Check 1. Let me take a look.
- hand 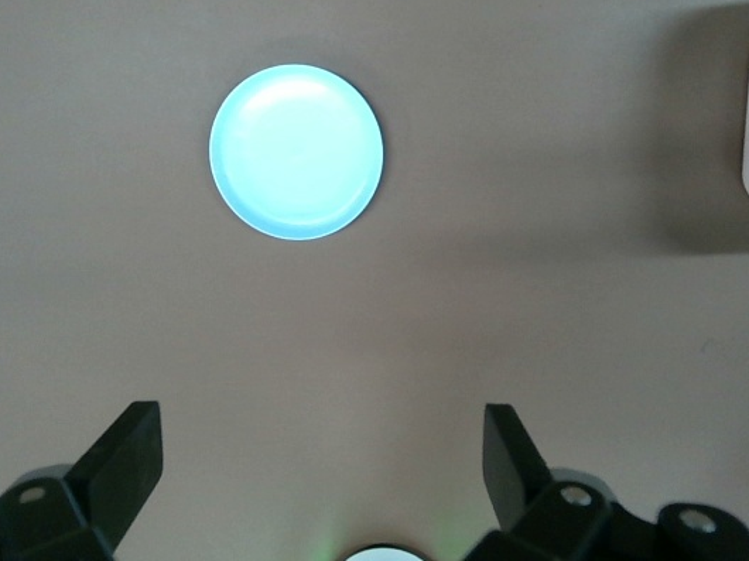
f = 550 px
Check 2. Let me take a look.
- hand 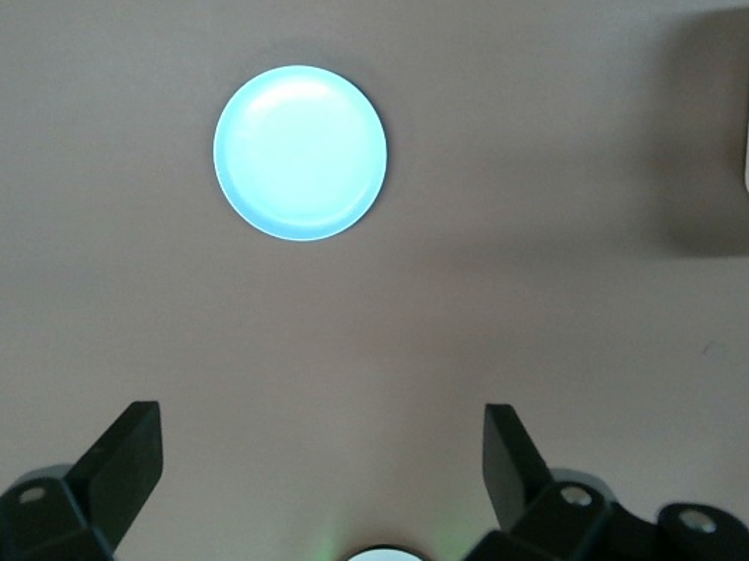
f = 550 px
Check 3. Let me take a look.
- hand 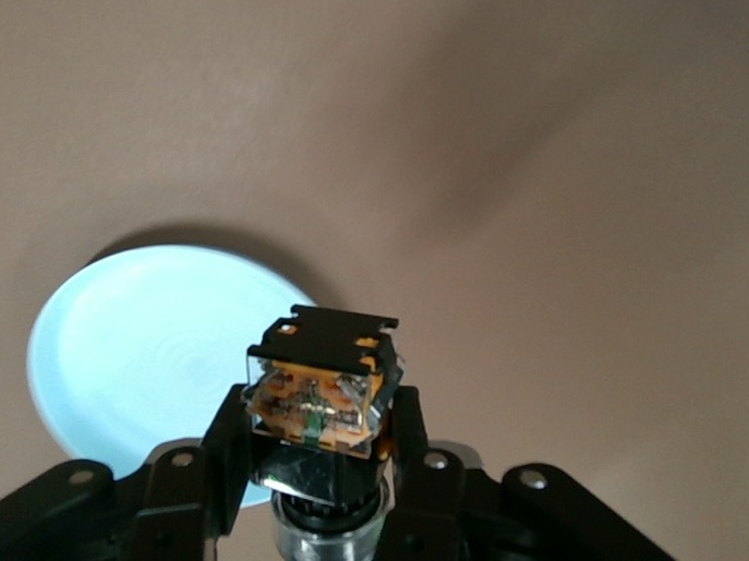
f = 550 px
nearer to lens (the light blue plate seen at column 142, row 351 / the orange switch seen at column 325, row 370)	The orange switch.
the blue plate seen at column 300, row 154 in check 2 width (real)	185 mm.
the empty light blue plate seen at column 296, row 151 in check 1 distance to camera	589 mm.
